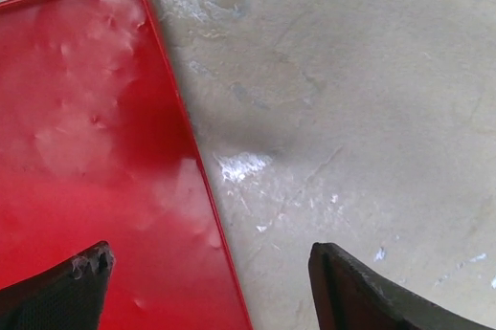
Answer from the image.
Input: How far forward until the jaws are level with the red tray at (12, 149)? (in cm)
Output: 4.4
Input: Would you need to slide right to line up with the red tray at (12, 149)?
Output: Nope
